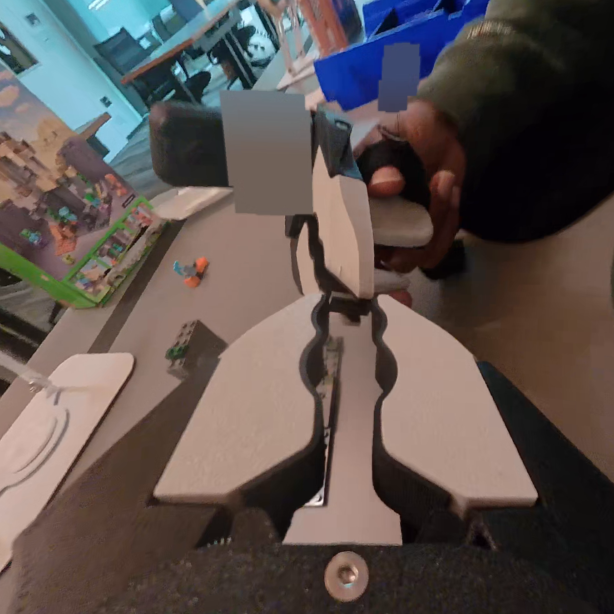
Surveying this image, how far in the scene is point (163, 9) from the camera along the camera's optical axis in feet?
17.96

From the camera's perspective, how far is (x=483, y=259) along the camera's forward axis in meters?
0.28

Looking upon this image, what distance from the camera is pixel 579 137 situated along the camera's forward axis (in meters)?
0.28

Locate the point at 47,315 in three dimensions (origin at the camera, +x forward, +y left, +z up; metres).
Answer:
(2.868, 1.806, -0.081)

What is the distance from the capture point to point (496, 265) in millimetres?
265

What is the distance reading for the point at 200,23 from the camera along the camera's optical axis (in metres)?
3.20

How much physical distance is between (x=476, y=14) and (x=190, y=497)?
0.69 m

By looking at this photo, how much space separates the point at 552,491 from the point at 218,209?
61.3 cm

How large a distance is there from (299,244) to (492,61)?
198 mm

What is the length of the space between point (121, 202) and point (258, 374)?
0.63m

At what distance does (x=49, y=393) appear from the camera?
1.551 feet

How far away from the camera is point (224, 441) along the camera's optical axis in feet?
0.24

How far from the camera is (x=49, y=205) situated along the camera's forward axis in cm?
55.8

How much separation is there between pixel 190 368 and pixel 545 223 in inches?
10.92

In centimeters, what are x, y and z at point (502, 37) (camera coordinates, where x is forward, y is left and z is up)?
(25.7, -14.3, 19.3)

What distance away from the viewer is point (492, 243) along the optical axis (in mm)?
280

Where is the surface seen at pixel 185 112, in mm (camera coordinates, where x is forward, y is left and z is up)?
(214, 63, 103)
